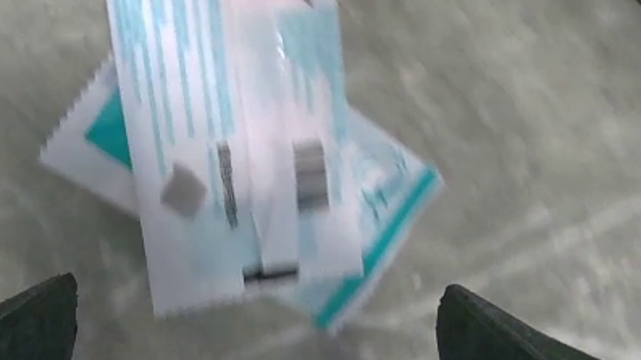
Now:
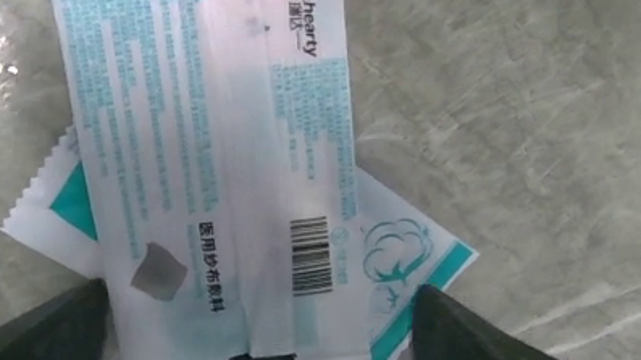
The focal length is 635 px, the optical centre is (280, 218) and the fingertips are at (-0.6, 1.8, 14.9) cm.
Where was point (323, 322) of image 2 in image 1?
[322, 237]
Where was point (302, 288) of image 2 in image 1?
[304, 207]
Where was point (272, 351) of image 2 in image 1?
[279, 264]
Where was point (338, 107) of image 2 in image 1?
[331, 49]
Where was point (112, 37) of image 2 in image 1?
out of view
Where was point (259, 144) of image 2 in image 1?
[267, 79]
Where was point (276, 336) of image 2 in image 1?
[283, 250]
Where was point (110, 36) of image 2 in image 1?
out of view
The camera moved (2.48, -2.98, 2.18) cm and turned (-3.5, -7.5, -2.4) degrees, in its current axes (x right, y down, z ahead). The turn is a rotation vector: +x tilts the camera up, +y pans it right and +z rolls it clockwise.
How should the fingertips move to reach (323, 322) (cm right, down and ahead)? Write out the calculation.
Match in image 1: (322, 237)
Lens distortion: small
With the camera's turn undone = (322, 237) rotated by (3.5, 7.5, 2.4) degrees = (407, 202)
Disparity in y = 202 − 322 = -120 px
Pixels from centre = 202 − 218 = -16 px
Depth = (focal length × move down − pixels from centre × move ahead) ÷ disparity = (635 × (-2.98) − (-16) × 2.18) ÷ (-120) = (-1892.3 − (-34.88)) ÷ (-120) = -1857.42 ÷ (-120) = 15.5 cm
Right of the camera = (x − centre x) × depth ÷ focal length = (323 − 280) × 15.5 ÷ 635 = 1.0 cm
Down from the camera = (y − centre y) × depth ÷ focal length = (322 − 218) × 15.5 ÷ 635 = 2.5 cm
From the fingertips = (right, down, depth) − fingertips = (1.0, 2.5, 15.5) − (-0.6, 1.8, 14.9) = (1.6, 0.7, 0.6) cm
Is that point where the fingertips would close? yes
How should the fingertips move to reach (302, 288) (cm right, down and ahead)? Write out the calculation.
Match in image 1: (304, 207)
Lens distortion: small
With the camera's turn undone = (304, 207) rotated by (3.5, 7.5, 2.4) degrees = (390, 170)
Disparity in y = 170 − 288 = -118 px
Pixels from centre = 170 − 218 = -48 px
Depth = (focal length × move down − pixels from centre × move ahead) ÷ disparity = (635 × (-2.98) − (-48) × 2.18) ÷ (-118) = (-1892.3 − (-104.64)) ÷ (-118) = -1787.66 ÷ (-118) = 15.1 cm
Right of the camera = (x − centre x) × depth ÷ focal length = (302 − 280) × 15.1 ÷ 635 = 0.5 cm
Down from the camera = (y − centre y) × depth ÷ focal length = (288 − 218) × 15.1 ÷ 635 = 1.7 cm
From the fingertips = (right, down, depth) − fingertips = (0.5, 1.7, 15.1) − (-0.6, 1.8, 14.9) = (1.1, -0.1, 0.2) cm
Is that point where the fingertips would close? yes
